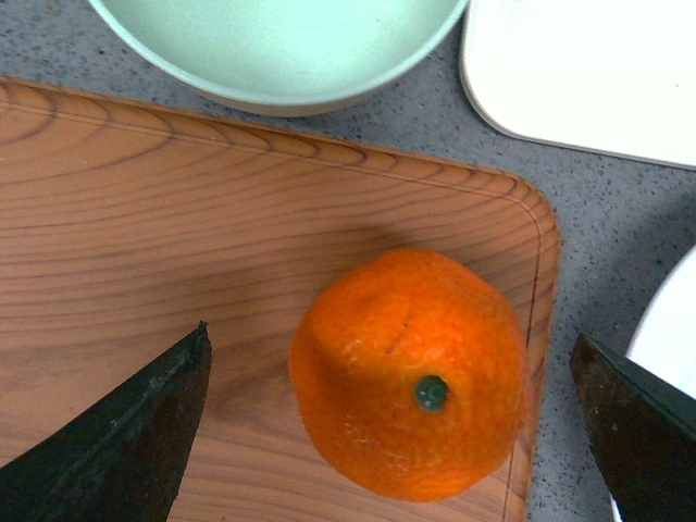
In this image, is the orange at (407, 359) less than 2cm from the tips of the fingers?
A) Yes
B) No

A

